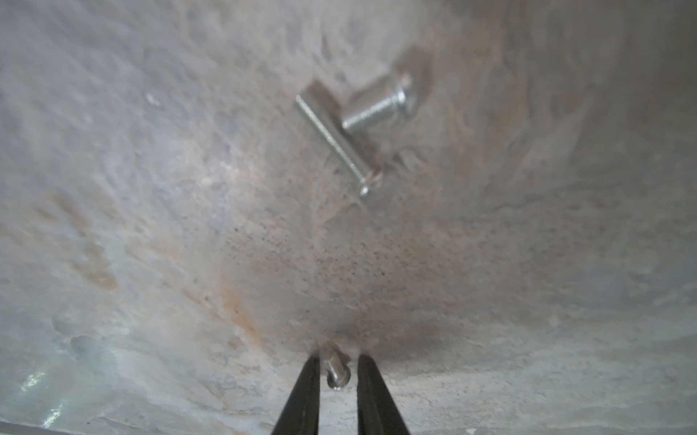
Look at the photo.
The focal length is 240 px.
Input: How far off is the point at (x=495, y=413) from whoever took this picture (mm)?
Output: 114 mm
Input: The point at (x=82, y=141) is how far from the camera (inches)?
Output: 2.1 in
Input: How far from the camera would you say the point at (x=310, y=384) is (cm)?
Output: 8.1 cm
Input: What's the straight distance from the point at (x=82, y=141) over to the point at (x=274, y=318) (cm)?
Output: 6.5 cm
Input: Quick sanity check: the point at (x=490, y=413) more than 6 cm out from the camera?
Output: yes
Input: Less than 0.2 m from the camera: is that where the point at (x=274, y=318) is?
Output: yes
